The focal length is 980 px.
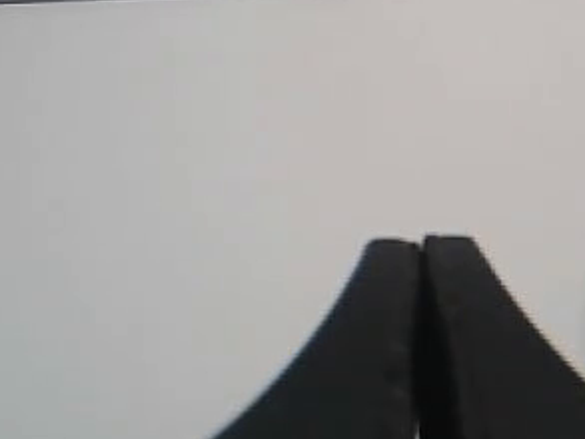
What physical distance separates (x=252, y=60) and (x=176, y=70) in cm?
4.4

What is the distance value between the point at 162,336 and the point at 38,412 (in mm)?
51

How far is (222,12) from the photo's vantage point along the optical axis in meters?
0.63

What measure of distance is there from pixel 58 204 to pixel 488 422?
431mm

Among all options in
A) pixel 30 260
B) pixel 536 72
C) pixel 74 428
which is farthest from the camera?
pixel 536 72

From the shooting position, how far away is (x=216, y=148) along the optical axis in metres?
0.51

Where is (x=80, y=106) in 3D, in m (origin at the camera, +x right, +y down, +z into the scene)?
(-0.116, -0.063, 0.560)

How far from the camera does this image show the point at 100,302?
1.407 ft

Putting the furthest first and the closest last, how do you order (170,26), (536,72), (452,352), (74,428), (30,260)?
(170,26) > (536,72) > (30,260) > (74,428) > (452,352)

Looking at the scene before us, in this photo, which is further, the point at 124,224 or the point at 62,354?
the point at 124,224

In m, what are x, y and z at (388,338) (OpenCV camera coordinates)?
(0.009, 0.011, 0.093)

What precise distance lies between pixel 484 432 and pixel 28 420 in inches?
13.10

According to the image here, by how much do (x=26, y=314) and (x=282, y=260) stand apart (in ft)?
0.34

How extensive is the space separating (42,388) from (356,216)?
147 millimetres

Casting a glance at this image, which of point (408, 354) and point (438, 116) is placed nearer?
point (408, 354)

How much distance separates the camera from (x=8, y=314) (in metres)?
0.43

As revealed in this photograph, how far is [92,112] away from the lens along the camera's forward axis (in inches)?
21.77

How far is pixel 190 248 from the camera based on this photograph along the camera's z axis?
451mm

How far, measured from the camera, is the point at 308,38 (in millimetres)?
598

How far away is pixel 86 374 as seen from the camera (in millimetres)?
399

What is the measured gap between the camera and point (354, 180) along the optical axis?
47.6cm

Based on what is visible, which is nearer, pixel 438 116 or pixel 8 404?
pixel 8 404

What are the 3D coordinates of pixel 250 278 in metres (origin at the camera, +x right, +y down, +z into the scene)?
(-0.017, 0.024, 0.429)
